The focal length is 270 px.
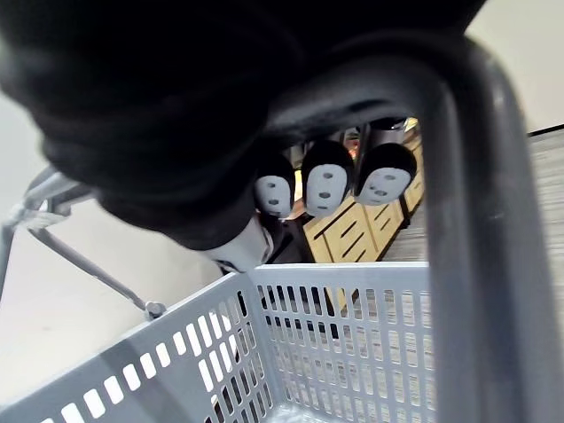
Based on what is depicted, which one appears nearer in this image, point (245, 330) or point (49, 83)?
point (49, 83)

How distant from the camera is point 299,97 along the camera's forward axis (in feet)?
0.199

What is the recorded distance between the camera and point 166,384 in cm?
22.8

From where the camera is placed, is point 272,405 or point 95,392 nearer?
point 95,392

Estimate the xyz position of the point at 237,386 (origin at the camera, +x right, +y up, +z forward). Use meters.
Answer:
(-0.048, -0.186, 0.278)

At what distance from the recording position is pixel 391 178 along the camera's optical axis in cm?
9.4

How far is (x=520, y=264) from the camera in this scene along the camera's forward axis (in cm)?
3.8

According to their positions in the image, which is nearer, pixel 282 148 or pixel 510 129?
pixel 510 129

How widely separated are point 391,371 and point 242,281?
16.9cm

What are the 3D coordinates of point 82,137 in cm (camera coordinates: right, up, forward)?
(-4.0, 1.5, 5.3)

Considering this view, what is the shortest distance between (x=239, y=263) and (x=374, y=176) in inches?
2.33

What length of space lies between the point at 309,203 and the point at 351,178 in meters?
0.018

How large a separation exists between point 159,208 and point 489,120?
72mm

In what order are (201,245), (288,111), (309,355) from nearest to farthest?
1. (288,111)
2. (201,245)
3. (309,355)

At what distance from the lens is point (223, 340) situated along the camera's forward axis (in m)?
0.275

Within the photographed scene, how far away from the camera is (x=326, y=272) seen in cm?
25.9

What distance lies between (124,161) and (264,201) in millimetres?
48

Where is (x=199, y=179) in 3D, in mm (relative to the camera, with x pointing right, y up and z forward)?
(-20, 8, 66)

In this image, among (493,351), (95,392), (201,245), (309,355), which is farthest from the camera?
(309,355)

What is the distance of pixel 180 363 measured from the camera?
0.785 ft

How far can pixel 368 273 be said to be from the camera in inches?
9.49

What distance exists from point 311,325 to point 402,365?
89mm

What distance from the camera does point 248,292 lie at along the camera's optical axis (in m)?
0.301
